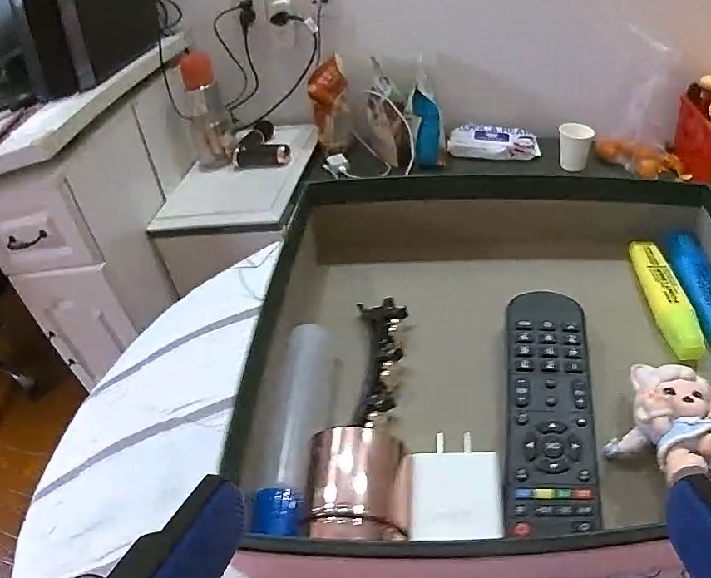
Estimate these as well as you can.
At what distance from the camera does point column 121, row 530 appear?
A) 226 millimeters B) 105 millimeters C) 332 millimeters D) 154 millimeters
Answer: A
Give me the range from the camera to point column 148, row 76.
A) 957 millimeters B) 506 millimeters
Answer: A
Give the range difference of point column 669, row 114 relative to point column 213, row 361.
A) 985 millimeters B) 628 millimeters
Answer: B
